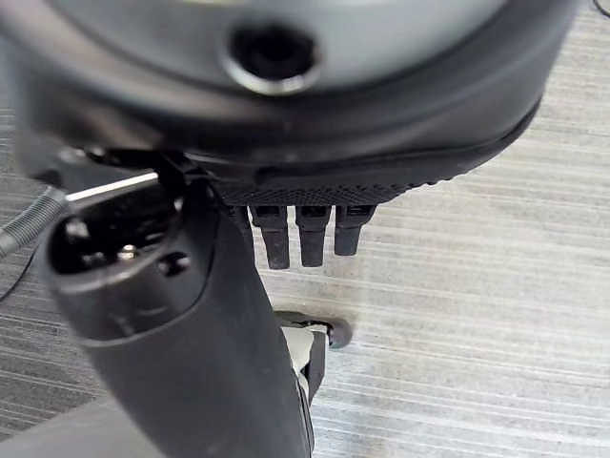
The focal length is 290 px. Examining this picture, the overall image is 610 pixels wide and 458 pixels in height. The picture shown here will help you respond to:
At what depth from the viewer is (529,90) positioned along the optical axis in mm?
61

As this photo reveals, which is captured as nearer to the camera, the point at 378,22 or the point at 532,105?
the point at 378,22

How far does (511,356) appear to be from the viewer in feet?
1.775

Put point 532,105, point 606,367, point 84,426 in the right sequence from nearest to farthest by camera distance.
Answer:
point 532,105 → point 84,426 → point 606,367

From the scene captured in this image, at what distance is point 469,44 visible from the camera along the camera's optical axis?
0.163 ft

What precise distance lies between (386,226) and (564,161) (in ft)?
1.150

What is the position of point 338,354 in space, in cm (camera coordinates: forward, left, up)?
(59.2, -7.1, -23.8)

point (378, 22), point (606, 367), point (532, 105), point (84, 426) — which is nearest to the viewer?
point (378, 22)

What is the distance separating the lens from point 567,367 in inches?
20.68

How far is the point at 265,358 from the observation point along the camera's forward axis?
3.22 inches

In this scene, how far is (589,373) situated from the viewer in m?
0.519

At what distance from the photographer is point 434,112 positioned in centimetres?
5.7

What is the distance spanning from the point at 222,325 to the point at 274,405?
45 mm

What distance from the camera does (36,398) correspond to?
0.647 metres

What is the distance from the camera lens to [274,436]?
95mm

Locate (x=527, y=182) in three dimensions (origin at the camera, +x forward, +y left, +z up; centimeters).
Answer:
(55.1, -42.7, 10.7)

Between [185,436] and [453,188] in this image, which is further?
[453,188]

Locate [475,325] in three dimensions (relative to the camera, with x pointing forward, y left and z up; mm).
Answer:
(553, -328, -167)

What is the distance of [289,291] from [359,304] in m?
0.150

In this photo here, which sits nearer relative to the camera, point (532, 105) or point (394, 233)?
point (532, 105)

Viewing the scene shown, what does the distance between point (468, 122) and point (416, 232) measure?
21.63 inches

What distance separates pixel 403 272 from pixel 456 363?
0.197 meters
